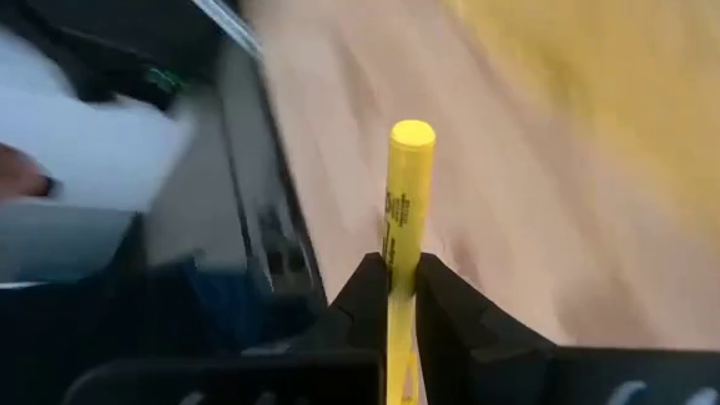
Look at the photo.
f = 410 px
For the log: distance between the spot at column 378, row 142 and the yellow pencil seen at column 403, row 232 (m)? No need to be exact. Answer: approx 0.24 meters
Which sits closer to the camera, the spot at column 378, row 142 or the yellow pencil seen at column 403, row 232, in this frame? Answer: The yellow pencil seen at column 403, row 232, I think.
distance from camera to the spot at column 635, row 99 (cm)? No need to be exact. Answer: 19 centimeters.
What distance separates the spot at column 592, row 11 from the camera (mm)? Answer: 209 millimeters.
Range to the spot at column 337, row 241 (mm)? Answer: The camera is 354 millimeters from the spot at column 337, row 241.
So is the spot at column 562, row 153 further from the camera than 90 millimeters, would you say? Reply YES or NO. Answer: YES.
